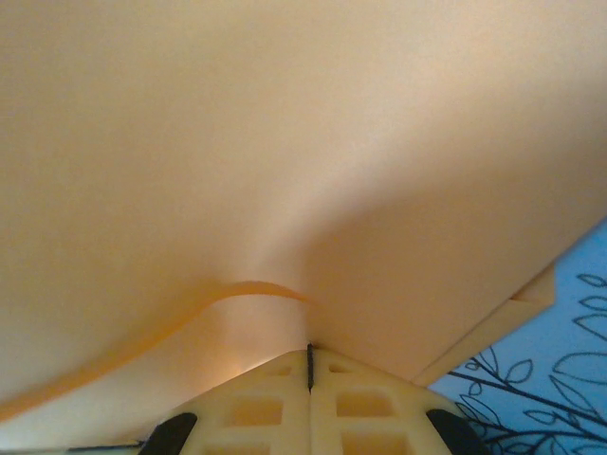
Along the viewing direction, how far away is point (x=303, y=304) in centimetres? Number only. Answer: 7.8
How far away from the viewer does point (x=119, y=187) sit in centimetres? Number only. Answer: 7.1
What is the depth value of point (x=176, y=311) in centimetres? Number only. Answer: 8.4
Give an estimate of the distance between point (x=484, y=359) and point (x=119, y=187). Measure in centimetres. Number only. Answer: 7.2
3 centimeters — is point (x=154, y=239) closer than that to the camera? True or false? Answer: False.
